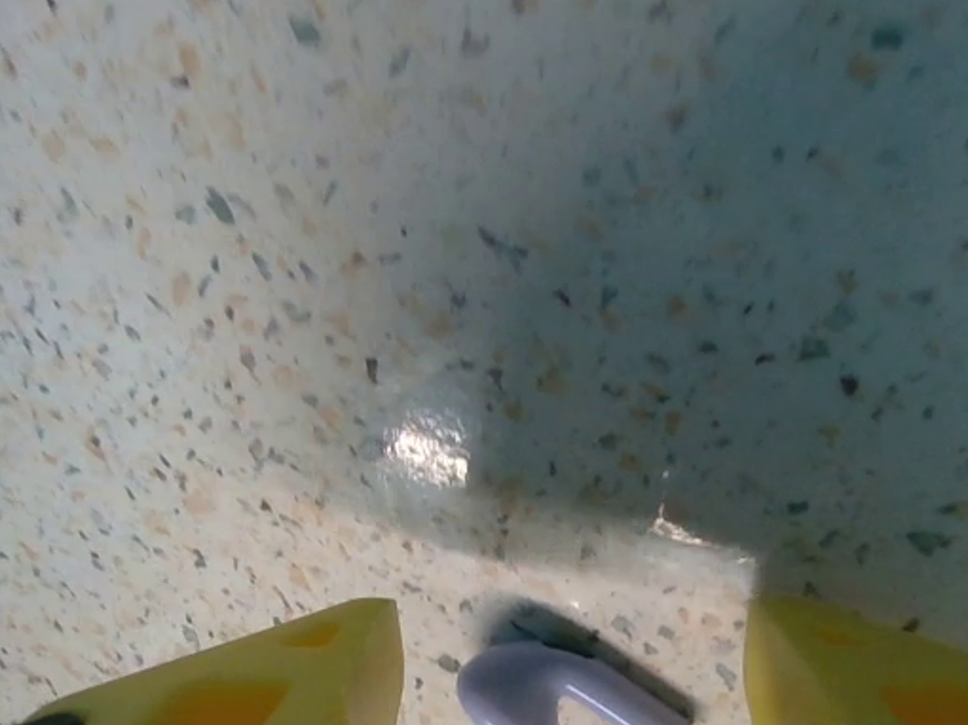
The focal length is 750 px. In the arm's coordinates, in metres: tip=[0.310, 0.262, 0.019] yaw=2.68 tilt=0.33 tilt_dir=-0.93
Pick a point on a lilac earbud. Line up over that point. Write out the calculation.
Lilac earbud: pixel (511, 691)
Where the gripper would land: (589, 594)
Gap right in the picture ≈ -0.009 m
Gap up in the picture ≈ -0.013 m
Picture right, in the arm's axes = (cos(yaw), sin(yaw)) = (cos(2.68), sin(2.68)) = (-0.895, 0.445)
Picture up, in the arm's axes = (-sin(yaw), cos(yaw)) = (-0.445, -0.895)
Move = gap right · picture right + gap up · picture up = -0.009 · (-0.895, 0.445) + (-0.013) · (-0.445, -0.895) = (0.014, 0.008) m
New position = tip + move = (0.310, 0.262) + (0.014, 0.008) = (0.324, 0.270) m
Length of the move = √(0.014² + 0.008²) = 0.016 m
Lined up before the move (within 0.02 m)? 0.016 < 0.02, so yes
